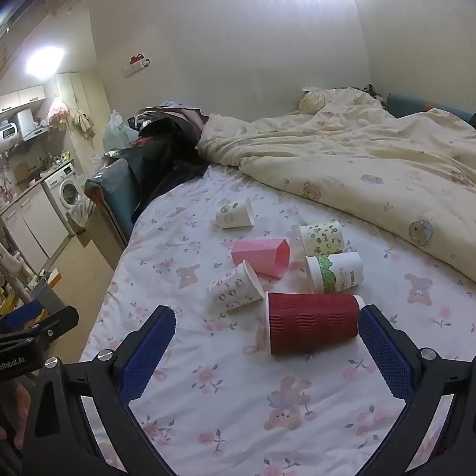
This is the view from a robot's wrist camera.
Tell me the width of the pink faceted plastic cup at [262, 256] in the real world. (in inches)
2.6
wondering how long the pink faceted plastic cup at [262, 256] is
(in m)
0.105
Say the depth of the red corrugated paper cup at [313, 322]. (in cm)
25.2
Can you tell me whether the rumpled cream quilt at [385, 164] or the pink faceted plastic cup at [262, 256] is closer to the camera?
pink faceted plastic cup
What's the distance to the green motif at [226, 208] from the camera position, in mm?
520
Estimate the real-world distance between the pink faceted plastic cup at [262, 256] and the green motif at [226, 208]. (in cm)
19.2
